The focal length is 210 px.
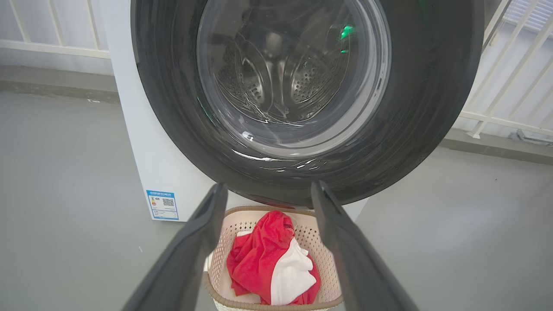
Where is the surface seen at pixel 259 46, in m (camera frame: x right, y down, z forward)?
(-0.035, -0.226, 0.393)

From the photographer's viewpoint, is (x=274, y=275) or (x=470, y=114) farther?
(x=470, y=114)

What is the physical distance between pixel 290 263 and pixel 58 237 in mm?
556

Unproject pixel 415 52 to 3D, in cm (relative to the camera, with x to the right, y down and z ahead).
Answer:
(23.3, -19.1, 34.4)

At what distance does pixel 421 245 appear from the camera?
0.793 metres

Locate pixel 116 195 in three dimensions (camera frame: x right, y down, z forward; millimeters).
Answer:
(-472, 88, 598)

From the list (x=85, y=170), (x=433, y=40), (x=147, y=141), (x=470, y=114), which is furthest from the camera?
(x=470, y=114)

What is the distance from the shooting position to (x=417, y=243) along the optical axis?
31.27 inches

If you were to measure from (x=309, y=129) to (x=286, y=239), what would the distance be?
252 mm

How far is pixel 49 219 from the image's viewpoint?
1.600ft

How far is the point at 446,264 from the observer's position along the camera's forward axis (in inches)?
29.40

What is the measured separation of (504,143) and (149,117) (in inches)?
90.35

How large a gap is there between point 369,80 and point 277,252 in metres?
0.409

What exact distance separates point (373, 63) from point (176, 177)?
496 mm

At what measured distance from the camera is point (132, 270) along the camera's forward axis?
46.1 centimetres

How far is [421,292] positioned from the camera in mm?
624

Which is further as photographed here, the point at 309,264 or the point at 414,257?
the point at 414,257

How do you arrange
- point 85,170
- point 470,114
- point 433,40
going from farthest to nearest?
point 470,114 > point 85,170 > point 433,40

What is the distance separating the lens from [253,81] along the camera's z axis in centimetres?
43.1

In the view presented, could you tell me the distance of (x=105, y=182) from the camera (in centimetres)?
61.9

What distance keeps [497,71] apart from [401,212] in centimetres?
126.7

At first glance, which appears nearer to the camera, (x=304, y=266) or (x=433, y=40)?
(x=433, y=40)

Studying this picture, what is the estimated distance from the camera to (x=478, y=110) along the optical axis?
4.765ft
